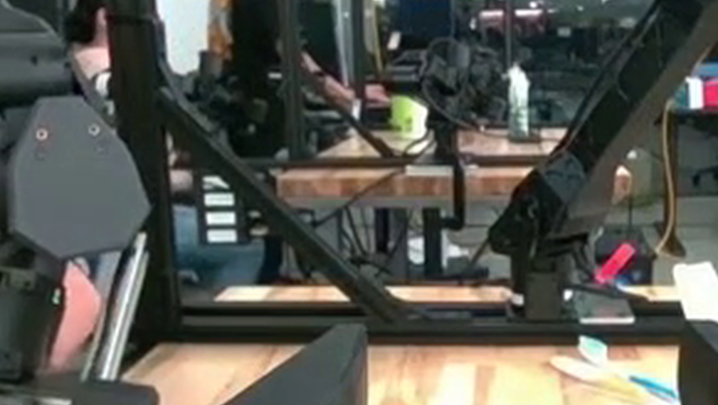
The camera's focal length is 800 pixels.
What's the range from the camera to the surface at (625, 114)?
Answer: About 0.624 meters.
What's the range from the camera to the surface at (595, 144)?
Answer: About 0.653 meters.
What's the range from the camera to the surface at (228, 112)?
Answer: About 2.059 meters.
